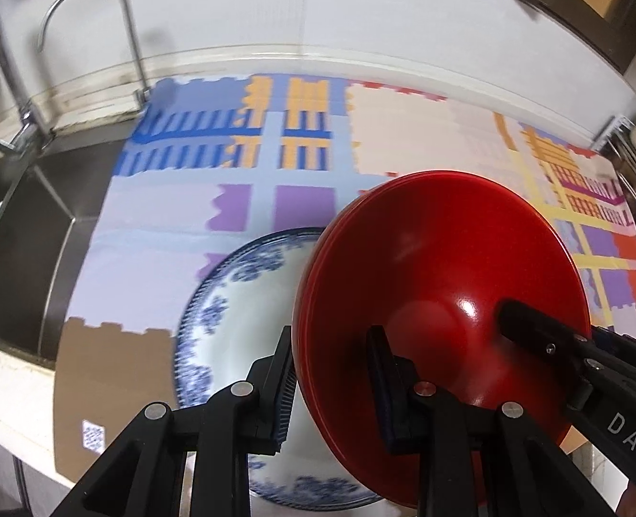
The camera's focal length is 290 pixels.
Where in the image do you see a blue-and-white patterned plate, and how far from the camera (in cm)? (241, 308), 20.9 centimeters
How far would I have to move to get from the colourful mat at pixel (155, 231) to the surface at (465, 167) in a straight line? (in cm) 37.9 centimeters
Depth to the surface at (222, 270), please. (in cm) 21.6 centimeters
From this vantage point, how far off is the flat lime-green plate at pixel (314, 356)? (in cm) This photo doesn't show any flat lime-green plate.
